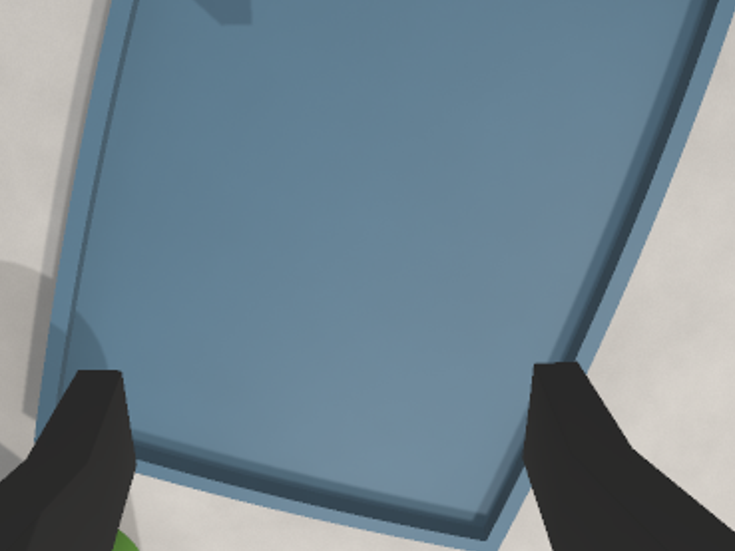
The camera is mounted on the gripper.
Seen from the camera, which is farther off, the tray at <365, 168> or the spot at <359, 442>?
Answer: The spot at <359, 442> is deeper.
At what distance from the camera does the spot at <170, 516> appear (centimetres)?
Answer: Around 33.1 cm.
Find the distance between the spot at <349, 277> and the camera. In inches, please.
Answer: 11.2 in from the camera.
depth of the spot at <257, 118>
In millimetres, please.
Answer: It's about 262 mm away.
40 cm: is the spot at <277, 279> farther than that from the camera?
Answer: No
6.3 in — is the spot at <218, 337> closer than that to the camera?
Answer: No
